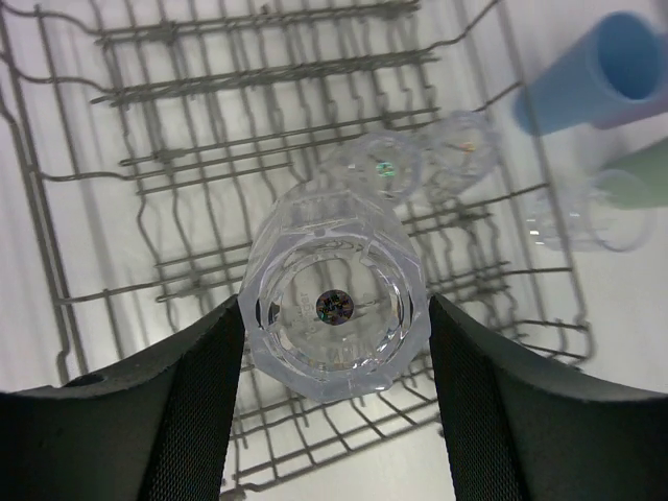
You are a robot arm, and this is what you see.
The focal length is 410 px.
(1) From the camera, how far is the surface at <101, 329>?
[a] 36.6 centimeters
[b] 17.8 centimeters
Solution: a
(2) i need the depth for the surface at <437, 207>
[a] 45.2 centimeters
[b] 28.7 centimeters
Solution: a
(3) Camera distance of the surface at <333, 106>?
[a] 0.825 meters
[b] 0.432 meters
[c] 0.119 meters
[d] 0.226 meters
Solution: b
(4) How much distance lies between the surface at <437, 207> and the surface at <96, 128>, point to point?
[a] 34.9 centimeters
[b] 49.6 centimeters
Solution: a
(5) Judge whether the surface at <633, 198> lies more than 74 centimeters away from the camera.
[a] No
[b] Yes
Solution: a
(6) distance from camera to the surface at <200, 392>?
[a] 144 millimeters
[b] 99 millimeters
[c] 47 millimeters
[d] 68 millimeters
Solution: b
